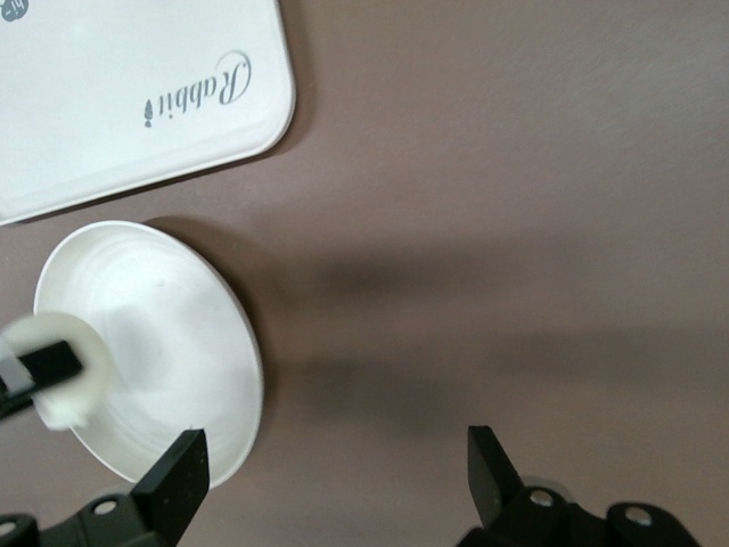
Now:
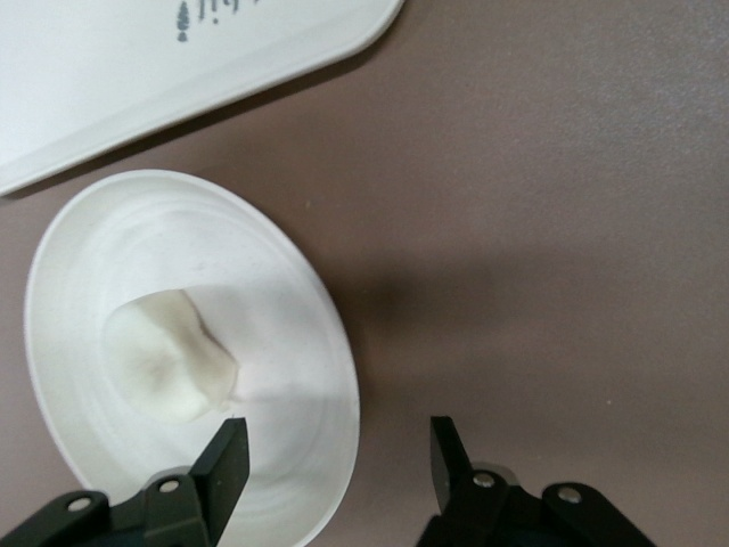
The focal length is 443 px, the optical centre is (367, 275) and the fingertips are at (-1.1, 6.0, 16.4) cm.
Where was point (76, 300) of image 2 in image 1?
[71, 302]
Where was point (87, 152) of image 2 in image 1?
[79, 199]
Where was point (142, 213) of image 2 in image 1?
[120, 244]
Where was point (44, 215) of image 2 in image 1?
[47, 241]
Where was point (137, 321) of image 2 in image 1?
[114, 321]
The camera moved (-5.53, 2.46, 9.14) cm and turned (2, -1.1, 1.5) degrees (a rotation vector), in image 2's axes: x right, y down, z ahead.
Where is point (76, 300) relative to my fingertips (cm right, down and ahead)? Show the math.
In image 1: (71, 302)
Lens distortion: small
Without the rotation = (71, 302) rotated by (-2, 1.1, -1.5) degrees = (83, 325)
Parallax in y = 325 - 300 = 25 px
Pixels from centre = 325 - 275 = 50 px
Depth = (focal length · move down - pixels from centre · move ahead) / parallax = (443 · 2.46 - 50 · 9.14) / 25 = (1089.78 - 457) / 25 = 632.78 / 25 = 25.3 cm
Right of the camera ≈ -16.8 cm
Down from the camera ≈ 1.4 cm
Offset = (right, down, depth) - fingertips = (-16.8, 1.4, 25.3) - (-1.1, 6.0, 16.4) = (-15.7, -4.6, 8.9) cm
Between the fingers? no
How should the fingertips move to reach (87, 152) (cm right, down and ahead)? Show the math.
In image 1: (79, 199)
Lens distortion: small
Without the rotation = (79, 199) rotated by (-2, 1.1, -1.5) degrees = (91, 223)
Parallax in y = 223 - 152 = 71 px
Pixels from centre = 223 - 275 = -52 px
Depth = (focal length · move down - pixels from centre · move ahead) / parallax = (443 · 2.46 - (-52) · 9.14) / 71 = (1089.78 - (-475.28)) / 71 = 1565.06 / 71 = 22.0 cm
Right of the camera ≈ -14.1 cm
Down from the camera ≈ -6.2 cm
Offset = (right, down, depth) - fingertips = (-14.1, -6.2, 22.0) - (-1.1, 6.0, 16.4) = (-13.0, -12.2, 5.6) cm
Between the fingers? no
